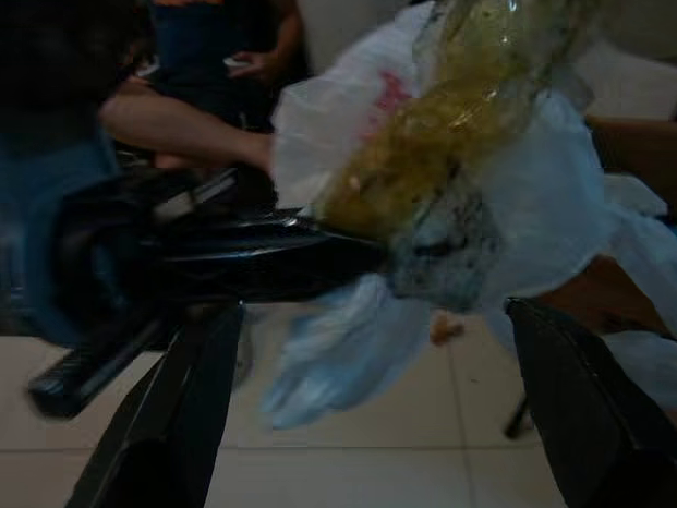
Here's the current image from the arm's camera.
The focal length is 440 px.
Q: i need the depth for the point at x=459, y=436
[inches] Round it. Return JSON.
A: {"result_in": 34}
Q: Is the point at x=353, y=259 nearer the camera than the point at x=659, y=430, or is it the reverse? Return JSON.
A: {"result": "point at x=659, y=430"}
Q: i need the depth for the point at x=618, y=411
[inches] Round it. Return JSON.
A: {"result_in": 3}
Q: Which is closer to the camera if you compare the point at x=109, y=253 and the point at x=603, y=419? Return JSON.
A: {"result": "point at x=603, y=419"}
Q: Distance, the point at x=130, y=203 to the point at x=603, y=419 (inches)? Round it. Return JSON.
A: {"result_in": 5}
Q: Report the depth value at the point at x=130, y=203. [inches] Round it. Return JSON.
A: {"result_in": 5}
